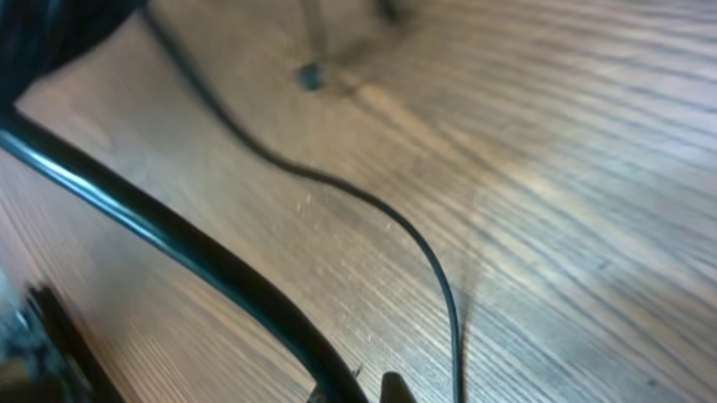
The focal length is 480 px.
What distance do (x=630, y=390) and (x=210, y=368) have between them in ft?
0.98

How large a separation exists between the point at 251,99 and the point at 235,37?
5.2 centimetres

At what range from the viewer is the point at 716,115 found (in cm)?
19.1

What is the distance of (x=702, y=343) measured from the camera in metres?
0.19

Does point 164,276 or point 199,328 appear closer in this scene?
point 199,328

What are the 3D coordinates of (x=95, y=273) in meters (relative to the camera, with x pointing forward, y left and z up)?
(0.488, 0.266, -0.074)

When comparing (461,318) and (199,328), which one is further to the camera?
(199,328)

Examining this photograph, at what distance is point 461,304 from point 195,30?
0.998 feet

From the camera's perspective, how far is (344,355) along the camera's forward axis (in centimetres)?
30.0

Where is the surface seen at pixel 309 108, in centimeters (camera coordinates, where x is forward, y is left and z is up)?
(32.2, 3.2, 6.1)

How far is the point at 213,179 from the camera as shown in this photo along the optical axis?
0.38 m

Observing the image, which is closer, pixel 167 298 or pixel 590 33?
pixel 590 33

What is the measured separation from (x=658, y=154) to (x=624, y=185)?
19 millimetres

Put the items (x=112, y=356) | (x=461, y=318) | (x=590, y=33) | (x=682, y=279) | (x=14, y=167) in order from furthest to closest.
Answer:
(x=14, y=167) > (x=112, y=356) > (x=461, y=318) > (x=590, y=33) > (x=682, y=279)

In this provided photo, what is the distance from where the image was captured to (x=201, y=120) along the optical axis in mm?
390

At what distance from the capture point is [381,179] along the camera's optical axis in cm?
28.7

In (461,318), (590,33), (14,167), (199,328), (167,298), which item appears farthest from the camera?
(14,167)

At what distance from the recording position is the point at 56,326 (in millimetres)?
500

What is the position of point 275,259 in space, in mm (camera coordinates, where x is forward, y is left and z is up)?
(338, 58, -41)

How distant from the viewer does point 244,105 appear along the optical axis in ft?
1.18

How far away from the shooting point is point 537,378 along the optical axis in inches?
9.05

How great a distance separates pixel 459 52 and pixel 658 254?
14.0 cm

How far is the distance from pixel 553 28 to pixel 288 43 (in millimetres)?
178
